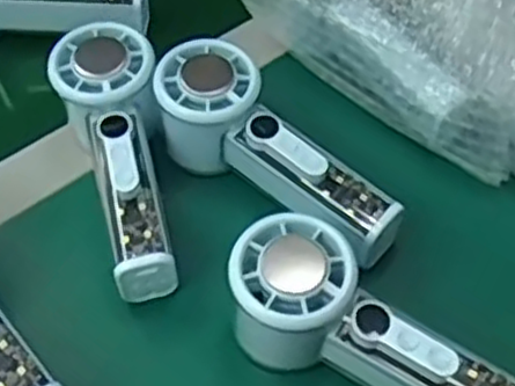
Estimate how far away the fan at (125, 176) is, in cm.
45.6
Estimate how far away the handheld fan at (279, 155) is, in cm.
44.9
